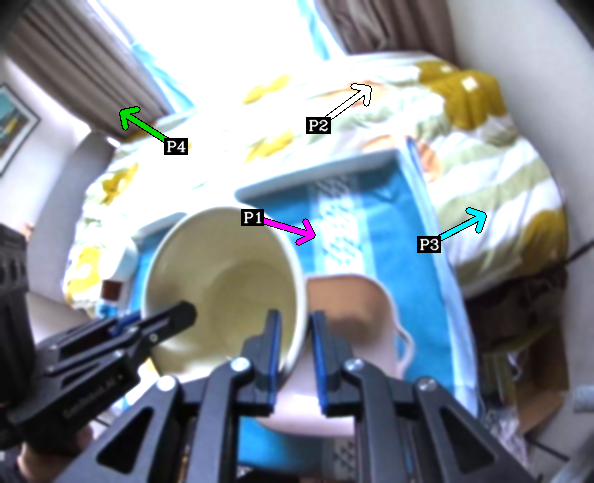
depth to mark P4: 1059 millimeters
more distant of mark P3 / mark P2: Mark P2
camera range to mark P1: 318 millimeters
